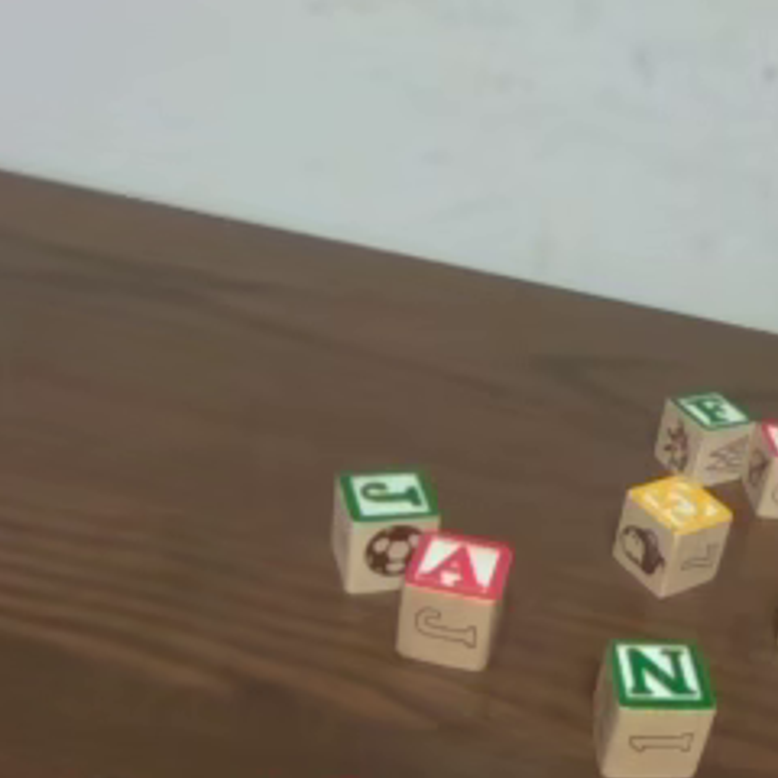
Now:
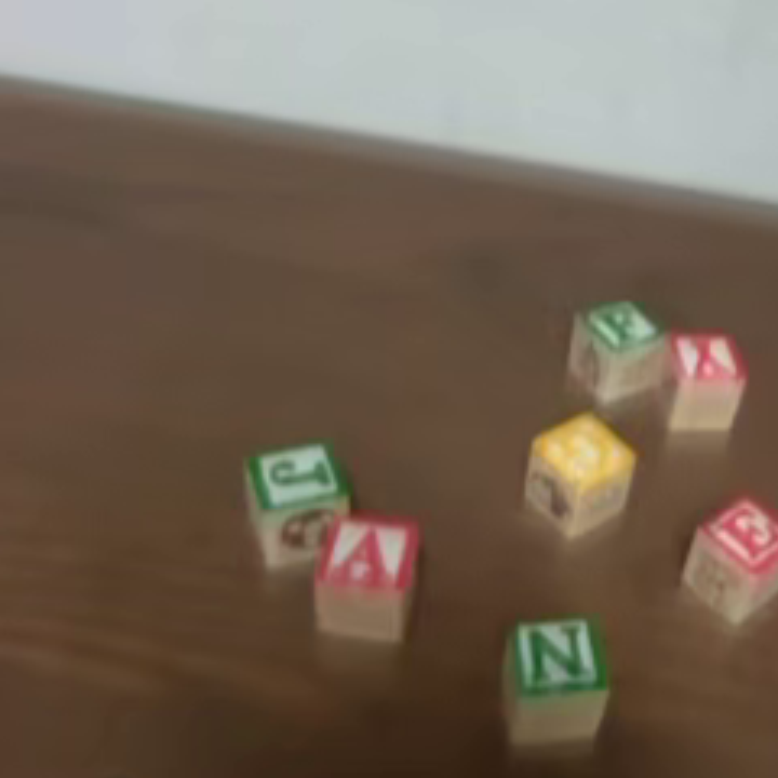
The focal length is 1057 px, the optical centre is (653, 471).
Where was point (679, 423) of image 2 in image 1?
[766, 509]
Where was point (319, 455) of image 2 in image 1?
[412, 481]
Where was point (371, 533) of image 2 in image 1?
[462, 549]
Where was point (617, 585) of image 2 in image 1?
[710, 639]
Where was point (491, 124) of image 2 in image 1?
[581, 259]
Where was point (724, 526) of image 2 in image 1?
out of view
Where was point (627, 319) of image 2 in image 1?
[717, 406]
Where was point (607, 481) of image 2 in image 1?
[704, 533]
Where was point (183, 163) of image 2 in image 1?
[290, 270]
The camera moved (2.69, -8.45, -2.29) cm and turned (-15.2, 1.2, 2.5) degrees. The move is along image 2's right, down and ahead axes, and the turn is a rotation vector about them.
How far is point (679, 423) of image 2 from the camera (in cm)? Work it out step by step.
Match in image 1: (766, 509)
Lens distortion: small
Corrected for the turn = (766, 509) rotated by (15.2, -1.2, -2.5) degrees = (742, 220)
Parallax in y = 220 − 423 = -203 px
Pixels from centre = 220 − 471 = -251 px
Depth = (focal length × move down − pixels from centre × move ahead) / parallax = (1057 × (-8.45) − (-251) × (-2.29)) / (-203) = (-8931.65 − 574.79) / (-203) = -9506.44 / (-203) = 46.8 cm
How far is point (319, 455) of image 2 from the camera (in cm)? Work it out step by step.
Match in image 1: (412, 481)
Lens distortion: small
Corrected for the turn = (412, 481) rotated by (15.2, -1.2, -2.5) degrees = (375, 206)
Parallax in y = 206 − 455 = -249 px
Pixels from centre = 206 − 471 = -265 px
Depth = (focal length × move down − pixels from centre × move ahead) / parallax = (1057 × (-8.45) − (-265) × (-2.29)) / (-249) = (-8931.65 − 606.85) / (-249) = -9538.5 / (-249) = 38.3 cm
